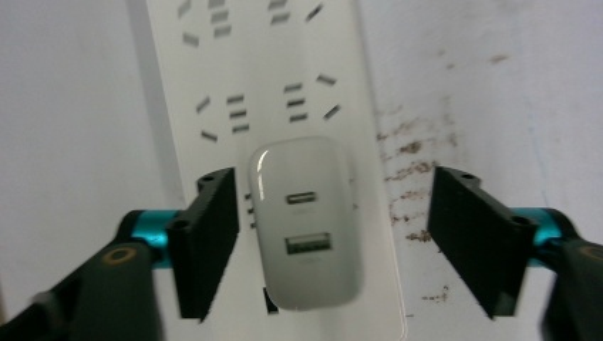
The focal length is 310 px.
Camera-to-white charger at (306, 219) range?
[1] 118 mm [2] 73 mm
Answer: [1]
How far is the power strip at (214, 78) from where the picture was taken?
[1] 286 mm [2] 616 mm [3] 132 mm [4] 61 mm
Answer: [3]
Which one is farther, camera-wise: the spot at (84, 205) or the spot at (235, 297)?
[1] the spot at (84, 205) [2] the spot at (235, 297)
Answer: [1]
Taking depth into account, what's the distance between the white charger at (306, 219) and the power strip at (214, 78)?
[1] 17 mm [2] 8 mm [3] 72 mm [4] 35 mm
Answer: [3]
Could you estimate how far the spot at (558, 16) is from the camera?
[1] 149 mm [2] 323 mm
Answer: [1]
